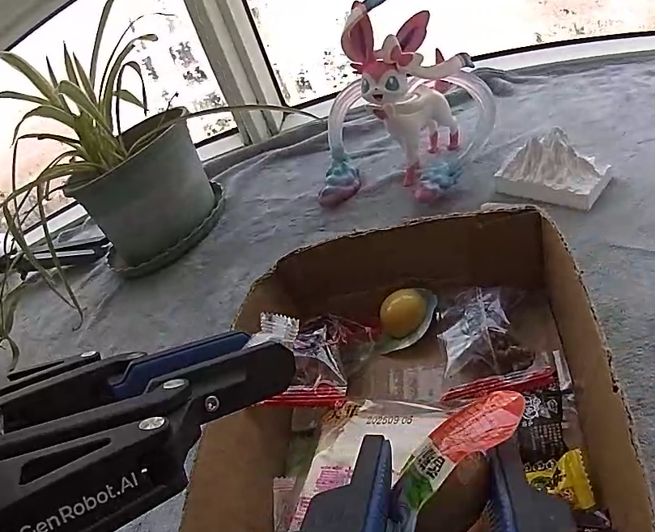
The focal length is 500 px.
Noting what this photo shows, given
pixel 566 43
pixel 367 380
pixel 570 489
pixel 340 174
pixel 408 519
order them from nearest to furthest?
pixel 408 519 < pixel 570 489 < pixel 367 380 < pixel 340 174 < pixel 566 43

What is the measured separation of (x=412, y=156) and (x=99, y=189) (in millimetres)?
293

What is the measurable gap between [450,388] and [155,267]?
13.60 inches

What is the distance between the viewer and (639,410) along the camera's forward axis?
0.20m

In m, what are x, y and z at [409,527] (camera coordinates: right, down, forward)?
(0.016, 0.056, 0.096)

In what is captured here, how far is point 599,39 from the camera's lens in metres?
0.55

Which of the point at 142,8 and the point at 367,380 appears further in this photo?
the point at 142,8

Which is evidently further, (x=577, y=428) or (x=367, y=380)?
(x=367, y=380)

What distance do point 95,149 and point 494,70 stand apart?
1.503 feet

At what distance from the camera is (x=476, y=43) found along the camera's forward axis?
580 millimetres

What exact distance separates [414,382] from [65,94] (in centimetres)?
42.1

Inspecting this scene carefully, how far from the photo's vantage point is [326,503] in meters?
0.09

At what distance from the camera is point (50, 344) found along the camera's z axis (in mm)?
483

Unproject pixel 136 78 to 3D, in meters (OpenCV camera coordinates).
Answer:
(-0.273, -0.259, 0.623)

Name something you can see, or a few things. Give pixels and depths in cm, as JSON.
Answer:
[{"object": "red-and-green snack pouch", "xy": [467, 437], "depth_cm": 9.8}]

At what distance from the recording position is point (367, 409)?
0.21m

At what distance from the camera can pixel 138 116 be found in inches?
25.53

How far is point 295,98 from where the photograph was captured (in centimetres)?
64.3
